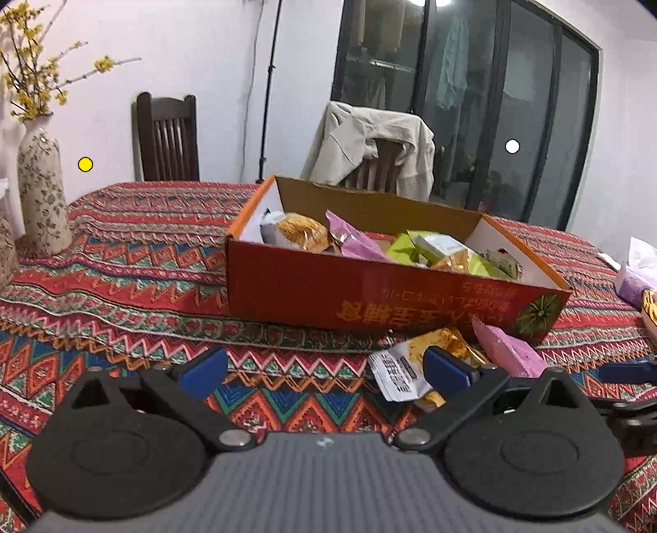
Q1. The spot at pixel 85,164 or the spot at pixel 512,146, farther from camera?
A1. the spot at pixel 512,146

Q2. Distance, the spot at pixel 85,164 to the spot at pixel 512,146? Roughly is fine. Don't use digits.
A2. two hundred fifty-seven centimetres

